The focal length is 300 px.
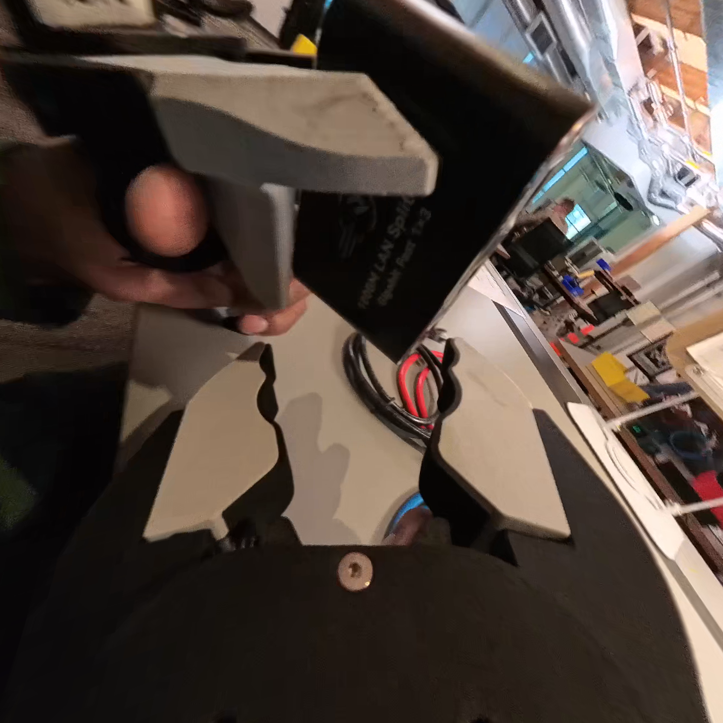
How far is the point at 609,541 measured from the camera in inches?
2.26

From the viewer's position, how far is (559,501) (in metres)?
0.064

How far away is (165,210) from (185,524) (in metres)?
0.071

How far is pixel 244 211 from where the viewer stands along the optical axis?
0.077m

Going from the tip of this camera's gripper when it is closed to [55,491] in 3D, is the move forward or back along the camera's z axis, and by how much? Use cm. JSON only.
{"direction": "forward", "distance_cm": 5.6}

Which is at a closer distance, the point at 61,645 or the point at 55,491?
the point at 61,645

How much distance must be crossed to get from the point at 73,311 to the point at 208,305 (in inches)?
3.16

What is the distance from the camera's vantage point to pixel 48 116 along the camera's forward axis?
0.238 feet

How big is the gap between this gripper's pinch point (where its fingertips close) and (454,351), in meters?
0.047

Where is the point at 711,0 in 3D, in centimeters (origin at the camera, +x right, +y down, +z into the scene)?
(258.1, -265.9, 223.5)

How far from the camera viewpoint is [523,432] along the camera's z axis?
8.1 cm

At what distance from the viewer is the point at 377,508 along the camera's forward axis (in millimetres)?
183

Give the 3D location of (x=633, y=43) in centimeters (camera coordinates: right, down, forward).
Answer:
(372.2, -435.6, 415.5)

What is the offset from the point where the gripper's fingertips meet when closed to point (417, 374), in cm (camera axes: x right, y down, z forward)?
(5.5, 2.1, 14.9)

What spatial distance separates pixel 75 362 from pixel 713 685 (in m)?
1.338

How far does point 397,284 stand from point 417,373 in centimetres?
22.1

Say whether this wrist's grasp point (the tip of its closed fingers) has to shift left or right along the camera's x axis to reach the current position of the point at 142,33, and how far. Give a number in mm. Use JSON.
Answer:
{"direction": "left", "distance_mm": 62}

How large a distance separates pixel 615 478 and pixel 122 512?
58.4 cm

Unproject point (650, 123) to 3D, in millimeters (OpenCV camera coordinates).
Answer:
(4637, -3817, 4861)

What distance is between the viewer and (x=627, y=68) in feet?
14.510

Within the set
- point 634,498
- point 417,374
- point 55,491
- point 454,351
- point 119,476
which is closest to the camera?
point 119,476

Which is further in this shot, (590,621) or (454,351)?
(454,351)

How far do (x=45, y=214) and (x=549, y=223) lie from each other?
4.088m

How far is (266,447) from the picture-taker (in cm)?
7.7

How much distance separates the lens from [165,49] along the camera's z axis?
0.091m

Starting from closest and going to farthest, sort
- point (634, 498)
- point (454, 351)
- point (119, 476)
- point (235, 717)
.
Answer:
point (235, 717) < point (119, 476) < point (454, 351) < point (634, 498)
